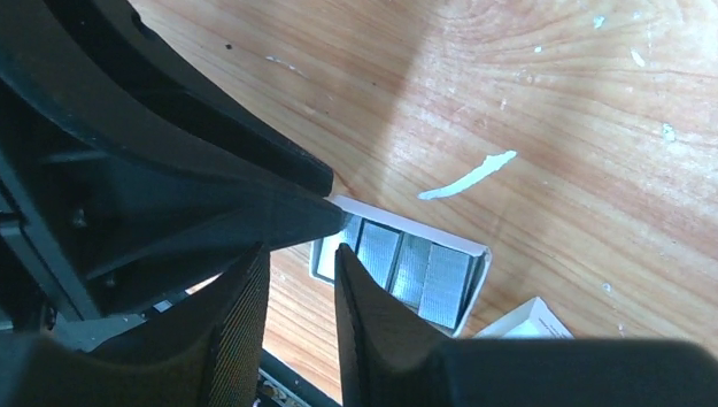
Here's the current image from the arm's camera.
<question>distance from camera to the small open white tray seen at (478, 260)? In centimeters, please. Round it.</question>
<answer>Its depth is about 15 centimeters.</answer>
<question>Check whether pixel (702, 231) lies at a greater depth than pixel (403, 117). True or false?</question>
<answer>false</answer>
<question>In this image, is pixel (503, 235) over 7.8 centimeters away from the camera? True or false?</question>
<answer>true</answer>
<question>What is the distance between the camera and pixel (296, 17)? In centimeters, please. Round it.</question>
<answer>17 centimeters, roughly.</answer>
